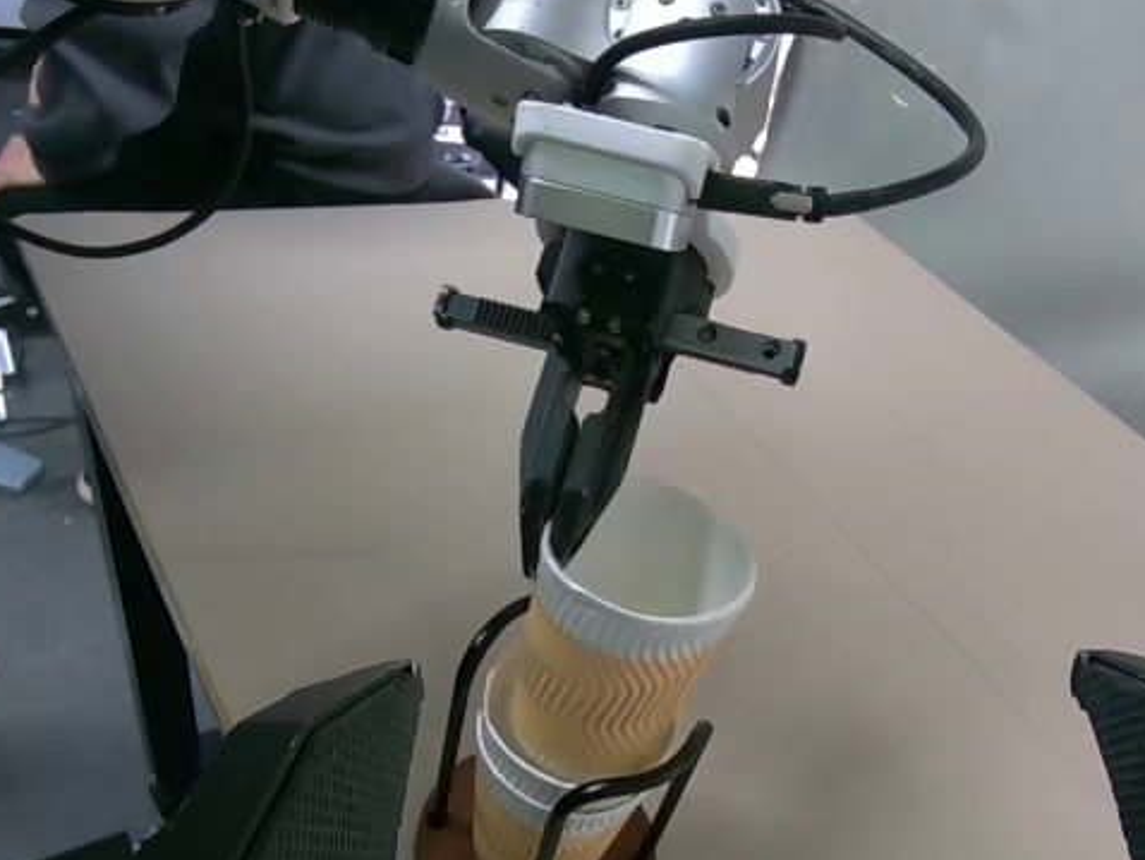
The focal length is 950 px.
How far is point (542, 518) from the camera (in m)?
0.293
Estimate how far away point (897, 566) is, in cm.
58.9
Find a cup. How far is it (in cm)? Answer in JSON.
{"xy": [628, 621], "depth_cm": 27.3}
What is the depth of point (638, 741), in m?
0.307
